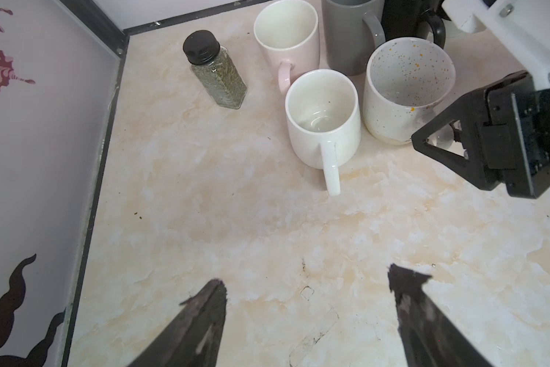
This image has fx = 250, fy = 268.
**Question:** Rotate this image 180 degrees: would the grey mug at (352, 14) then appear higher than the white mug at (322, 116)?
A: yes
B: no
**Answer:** B

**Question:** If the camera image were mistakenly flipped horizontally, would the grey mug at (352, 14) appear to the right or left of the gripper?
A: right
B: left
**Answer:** B

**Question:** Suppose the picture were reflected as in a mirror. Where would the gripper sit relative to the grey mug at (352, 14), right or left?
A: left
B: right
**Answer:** B

